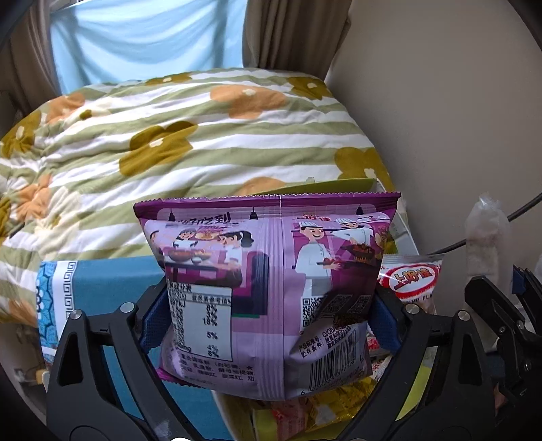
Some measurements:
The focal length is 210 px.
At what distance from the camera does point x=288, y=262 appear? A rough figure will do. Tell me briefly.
Close to 74 millimeters.
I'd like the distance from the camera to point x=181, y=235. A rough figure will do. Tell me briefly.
83 millimeters.
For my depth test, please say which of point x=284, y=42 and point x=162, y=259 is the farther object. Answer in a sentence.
That's point x=284, y=42.
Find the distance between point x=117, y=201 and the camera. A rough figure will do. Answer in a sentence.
Its depth is about 472 millimeters.
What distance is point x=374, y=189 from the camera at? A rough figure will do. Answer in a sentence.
That's 257 millimeters.
